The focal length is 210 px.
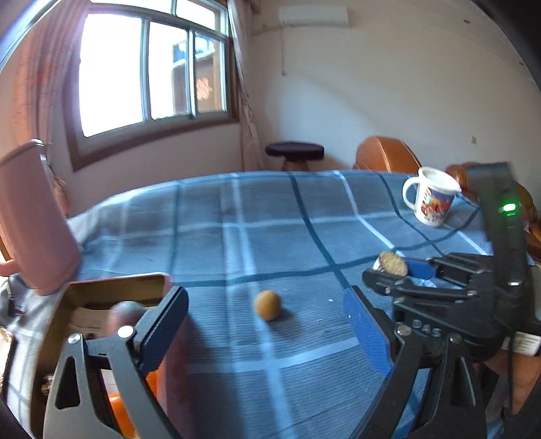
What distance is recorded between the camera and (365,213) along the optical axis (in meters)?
0.352

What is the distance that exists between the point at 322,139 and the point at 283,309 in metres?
2.392

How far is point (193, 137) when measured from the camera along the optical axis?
149.7 centimetres

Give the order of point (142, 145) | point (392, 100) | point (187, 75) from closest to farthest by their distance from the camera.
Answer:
1. point (142, 145)
2. point (187, 75)
3. point (392, 100)

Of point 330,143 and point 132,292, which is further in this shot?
point 330,143

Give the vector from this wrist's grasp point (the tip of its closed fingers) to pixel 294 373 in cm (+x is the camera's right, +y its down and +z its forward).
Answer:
(2.5, 8.1, 0.8)

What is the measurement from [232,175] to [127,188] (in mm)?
1006

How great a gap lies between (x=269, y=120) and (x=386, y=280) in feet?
8.293

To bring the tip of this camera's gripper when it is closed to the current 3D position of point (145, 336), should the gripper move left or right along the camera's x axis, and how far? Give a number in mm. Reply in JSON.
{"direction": "left", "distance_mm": 49}

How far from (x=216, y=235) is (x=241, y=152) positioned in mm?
2210

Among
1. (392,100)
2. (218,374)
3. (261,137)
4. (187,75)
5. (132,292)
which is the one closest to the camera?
(218,374)

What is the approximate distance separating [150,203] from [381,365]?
1.227 feet

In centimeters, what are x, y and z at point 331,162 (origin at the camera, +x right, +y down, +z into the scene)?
(80.7, -82.2, 229.2)

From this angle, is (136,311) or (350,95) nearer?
(136,311)

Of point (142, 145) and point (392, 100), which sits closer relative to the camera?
point (142, 145)

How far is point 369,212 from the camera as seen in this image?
0.354 m

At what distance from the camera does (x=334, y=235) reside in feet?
1.001

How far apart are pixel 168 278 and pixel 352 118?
2.446 meters

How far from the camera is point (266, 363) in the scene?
0.485 feet

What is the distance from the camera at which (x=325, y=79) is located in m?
1.784

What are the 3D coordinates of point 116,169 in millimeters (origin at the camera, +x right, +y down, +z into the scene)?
(-835, -347, 911)

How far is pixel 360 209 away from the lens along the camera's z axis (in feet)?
1.167

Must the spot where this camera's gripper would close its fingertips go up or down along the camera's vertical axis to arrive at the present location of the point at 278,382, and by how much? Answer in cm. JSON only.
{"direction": "down", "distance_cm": 8.6}

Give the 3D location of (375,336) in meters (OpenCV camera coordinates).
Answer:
(0.048, 0.046, 0.072)

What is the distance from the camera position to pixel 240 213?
326 mm

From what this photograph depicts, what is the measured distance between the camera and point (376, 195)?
1.214 feet

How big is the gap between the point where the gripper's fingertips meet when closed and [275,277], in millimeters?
105
